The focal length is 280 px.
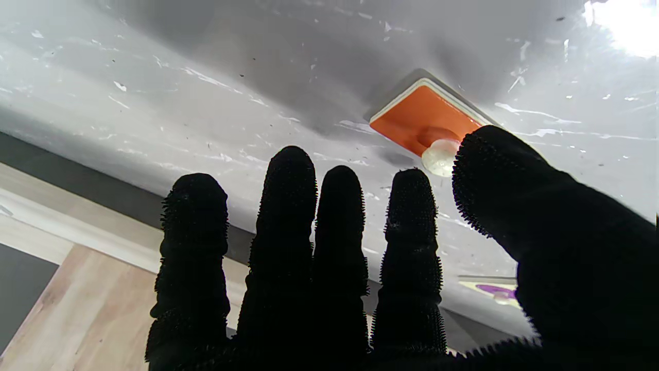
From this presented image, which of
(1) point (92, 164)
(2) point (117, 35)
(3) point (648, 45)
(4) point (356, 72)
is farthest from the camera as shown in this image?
(1) point (92, 164)

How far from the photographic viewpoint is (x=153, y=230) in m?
0.455

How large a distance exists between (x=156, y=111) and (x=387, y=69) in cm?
14.7

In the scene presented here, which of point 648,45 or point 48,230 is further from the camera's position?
point 48,230

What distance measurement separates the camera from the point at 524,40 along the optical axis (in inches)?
2.57

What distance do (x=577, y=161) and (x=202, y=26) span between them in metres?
0.135

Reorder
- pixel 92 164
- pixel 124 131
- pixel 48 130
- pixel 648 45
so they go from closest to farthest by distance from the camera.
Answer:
pixel 648 45 < pixel 124 131 < pixel 48 130 < pixel 92 164

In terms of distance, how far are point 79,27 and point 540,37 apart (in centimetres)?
16.7

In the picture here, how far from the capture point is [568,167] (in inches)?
3.86

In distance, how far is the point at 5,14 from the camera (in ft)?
0.416

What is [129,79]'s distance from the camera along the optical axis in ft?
0.479

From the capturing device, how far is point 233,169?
8.67 inches

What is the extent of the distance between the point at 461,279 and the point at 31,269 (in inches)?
22.59

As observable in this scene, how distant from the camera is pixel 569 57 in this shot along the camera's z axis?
6.5 cm

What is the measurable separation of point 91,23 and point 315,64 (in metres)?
0.098

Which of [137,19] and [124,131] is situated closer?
[137,19]

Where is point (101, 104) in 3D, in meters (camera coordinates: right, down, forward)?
(-0.153, -0.057, 0.191)

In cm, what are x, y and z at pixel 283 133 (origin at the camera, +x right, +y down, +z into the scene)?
(-2.1, -2.8, 14.3)

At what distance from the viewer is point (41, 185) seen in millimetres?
420

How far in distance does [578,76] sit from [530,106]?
0.014 m

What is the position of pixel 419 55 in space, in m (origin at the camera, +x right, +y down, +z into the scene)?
(0.026, -0.037, 0.078)

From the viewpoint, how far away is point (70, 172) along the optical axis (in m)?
0.437

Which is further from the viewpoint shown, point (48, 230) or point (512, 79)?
point (48, 230)
